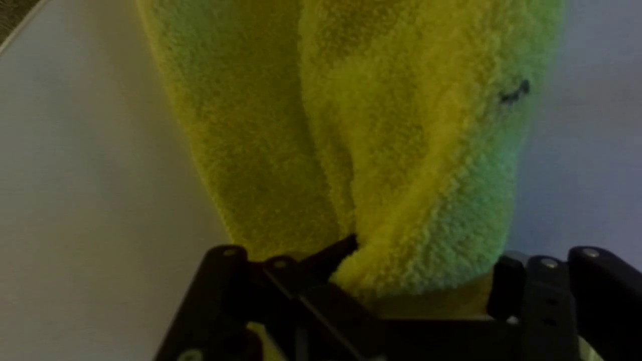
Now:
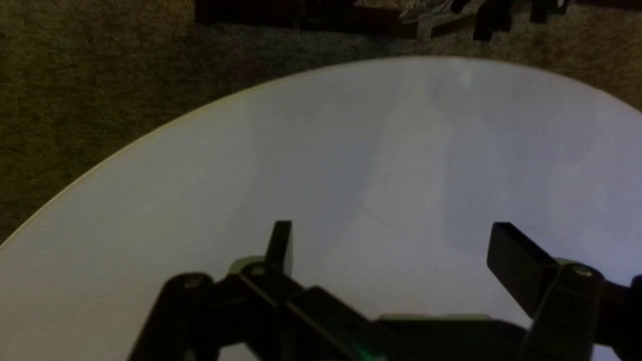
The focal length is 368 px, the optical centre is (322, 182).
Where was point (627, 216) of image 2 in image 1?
out of view
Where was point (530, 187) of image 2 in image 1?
out of view
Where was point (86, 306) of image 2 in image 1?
out of view
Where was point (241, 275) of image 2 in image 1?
on the gripper
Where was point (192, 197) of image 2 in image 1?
[40, 293]
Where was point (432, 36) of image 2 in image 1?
out of view
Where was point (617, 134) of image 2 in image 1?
out of view
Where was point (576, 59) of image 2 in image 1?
out of view
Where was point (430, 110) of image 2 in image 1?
out of view
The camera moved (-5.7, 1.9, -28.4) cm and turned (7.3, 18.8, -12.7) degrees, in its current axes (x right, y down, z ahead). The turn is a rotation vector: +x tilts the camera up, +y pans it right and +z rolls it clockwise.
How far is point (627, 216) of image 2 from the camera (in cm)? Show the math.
Match in image 1: out of view, so can't triangulate
Estimated depth ≈ 50.9 cm
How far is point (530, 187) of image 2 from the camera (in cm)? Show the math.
Match in image 1: out of view, so can't triangulate
Estimated depth ≈ 47.1 cm
